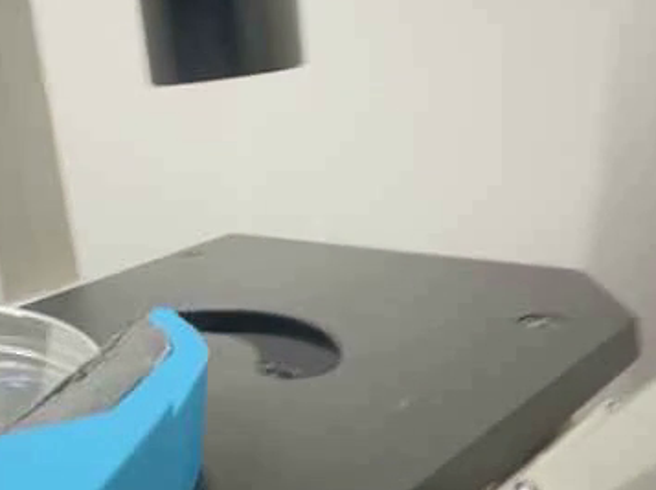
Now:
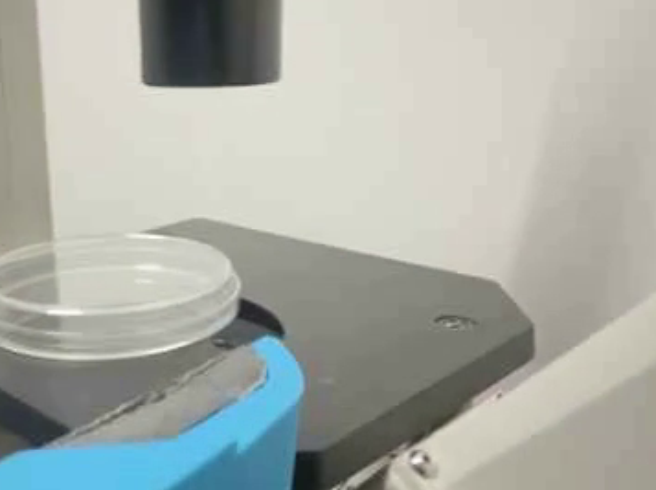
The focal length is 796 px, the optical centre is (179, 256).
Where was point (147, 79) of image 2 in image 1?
[156, 78]
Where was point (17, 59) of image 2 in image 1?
[20, 82]
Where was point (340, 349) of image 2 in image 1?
[409, 365]
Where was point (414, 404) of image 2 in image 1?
[509, 425]
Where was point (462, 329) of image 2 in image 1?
[551, 328]
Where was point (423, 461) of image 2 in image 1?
out of view
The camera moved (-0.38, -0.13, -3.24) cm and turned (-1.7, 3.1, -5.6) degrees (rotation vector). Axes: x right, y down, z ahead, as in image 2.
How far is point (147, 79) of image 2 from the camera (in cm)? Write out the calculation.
In image 1: (156, 78)
Lens distortion: small
With the camera's turn undone = (156, 78) rotated by (1.7, -3.1, 5.6) degrees = (131, 49)
Shift in y = 49 - 79 = -30 px
Pixels from centre = 49 - 256 = -207 px
Depth = (focal length * move down - pixels from centre * move ahead) / shift = (796 * (-0.13) - (-207) * (-3.24)) / (-30) = (-103.48 - 670.68) / (-30) = -774.16 / (-30) = 25.8 cm
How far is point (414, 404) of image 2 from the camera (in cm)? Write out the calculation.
In image 1: (509, 425)
Lens distortion: small
With the camera's turn undone = (509, 425) rotated by (1.7, -3.1, 5.6) degrees = (441, 426)
Shift in x = 441 - 414 = 27 px
Pixels from centre = 441 - 179 = 262 px
Depth = (focal length * move right - pixels from centre * move ahead) / shift = (796 * (-0.38) - 262 * (-3.24)) / 27 = (-302.48 - (-848.88)) / 27 = 546.4 / 27 = 20.2 cm
